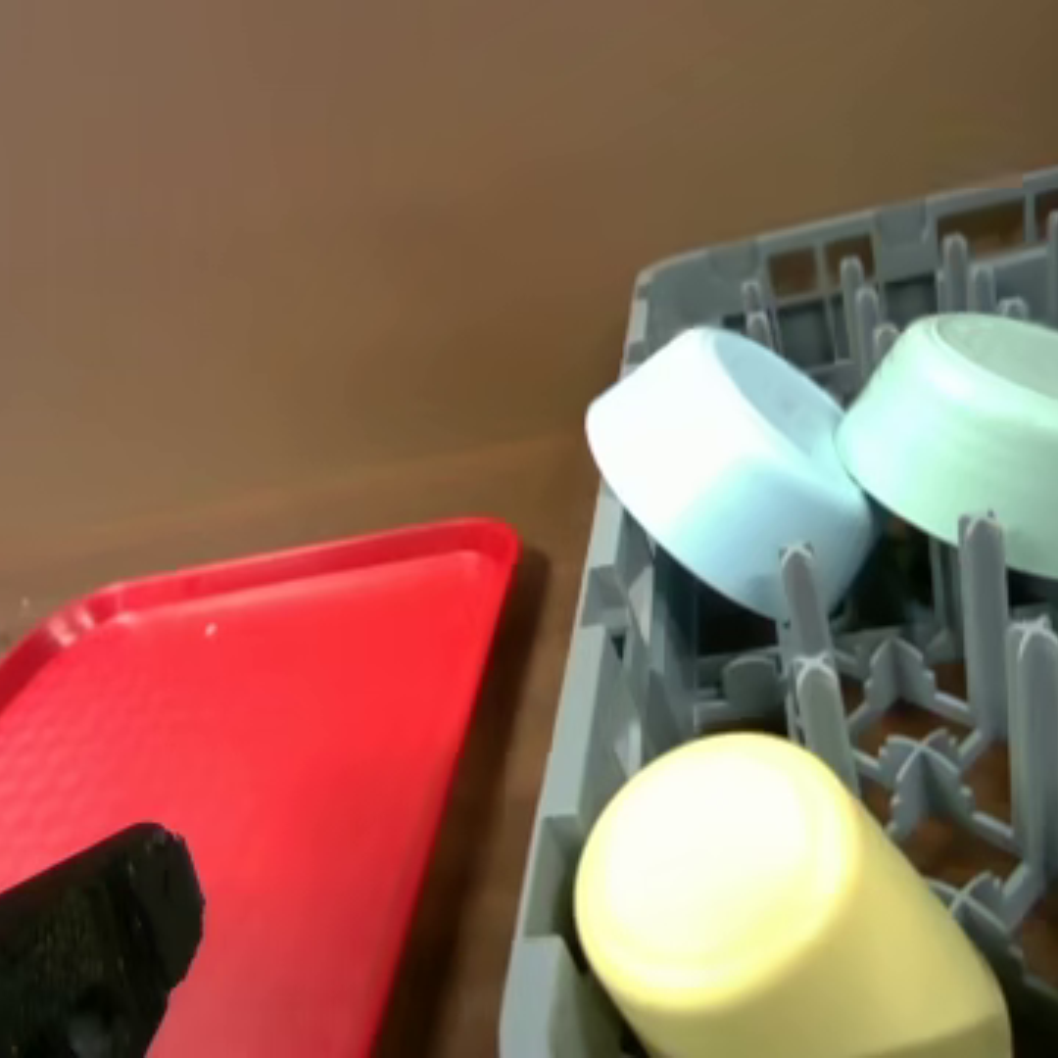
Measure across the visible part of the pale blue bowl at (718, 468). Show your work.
Actual size ≈ 10.2 cm
Edges: (632, 371), (857, 569)
Size in the image = √((857 − 632)² + (569 − 371)²) = 300 px
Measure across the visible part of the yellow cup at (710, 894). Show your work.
Actual size ≈ 6.9 cm
Edges: (574, 894), (936, 894)
Size in the image = 936 − 574 = 362 px
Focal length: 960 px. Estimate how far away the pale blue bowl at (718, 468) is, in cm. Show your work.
Distance from the camera = focal length × actual size / size in the image = 960 × 10.2 / 300 = 32.6 cm
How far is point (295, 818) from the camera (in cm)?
37.2
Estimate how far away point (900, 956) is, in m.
0.167
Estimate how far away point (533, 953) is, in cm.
17.4
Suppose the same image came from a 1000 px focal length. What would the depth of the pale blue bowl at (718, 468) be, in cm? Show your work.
Distance from the camera = focal length × actual size / size in the image = 1000 × 10.2 / 300 = 34.0 cm
